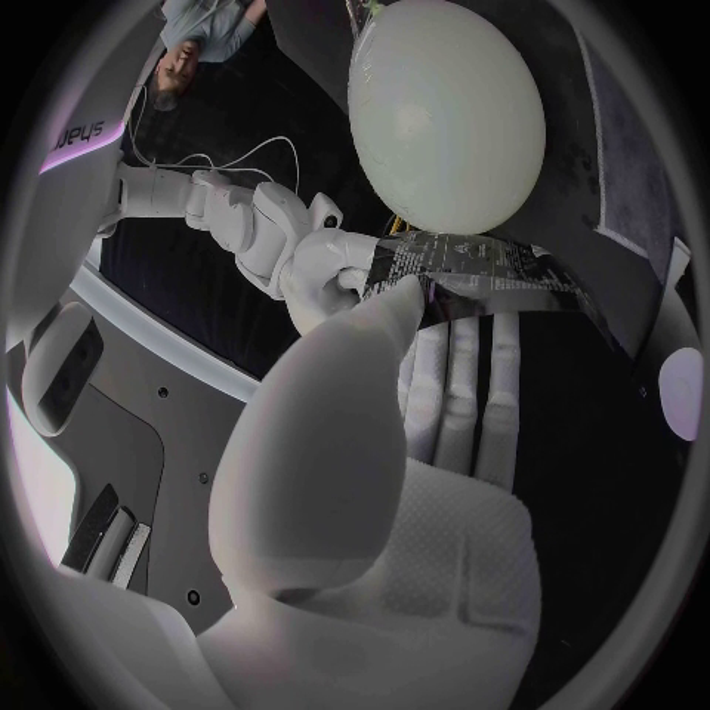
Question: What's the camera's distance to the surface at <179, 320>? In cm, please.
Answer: 117.9 centimeters

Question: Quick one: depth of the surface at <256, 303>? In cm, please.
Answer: 127.3 centimeters

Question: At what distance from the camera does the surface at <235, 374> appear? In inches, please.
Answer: 58.9 inches

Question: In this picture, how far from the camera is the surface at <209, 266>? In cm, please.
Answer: 103.5 centimeters

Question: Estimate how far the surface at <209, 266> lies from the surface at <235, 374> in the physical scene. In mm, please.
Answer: 747 millimeters

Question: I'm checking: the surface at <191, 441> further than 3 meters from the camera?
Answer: no

